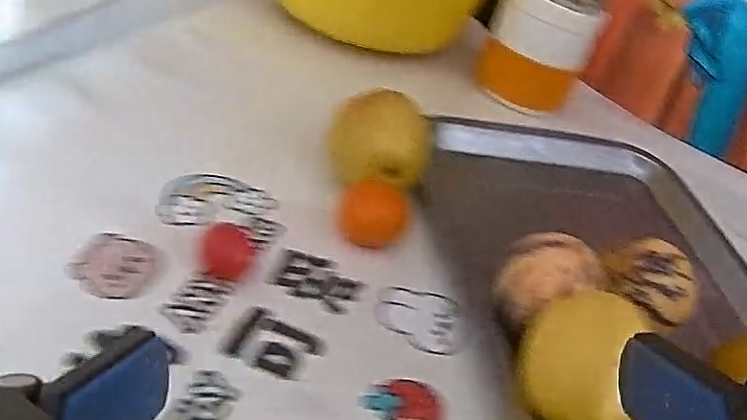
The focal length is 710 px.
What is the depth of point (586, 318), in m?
0.256
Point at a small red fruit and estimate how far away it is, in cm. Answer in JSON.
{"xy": [228, 251], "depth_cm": 27.6}
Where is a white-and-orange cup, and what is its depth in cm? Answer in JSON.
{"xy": [539, 45], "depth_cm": 51.2}
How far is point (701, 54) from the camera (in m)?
0.825
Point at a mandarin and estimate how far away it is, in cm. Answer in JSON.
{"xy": [374, 214], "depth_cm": 32.3}
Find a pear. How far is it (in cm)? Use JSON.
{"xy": [379, 138], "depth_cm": 34.5}
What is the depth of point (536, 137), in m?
0.467
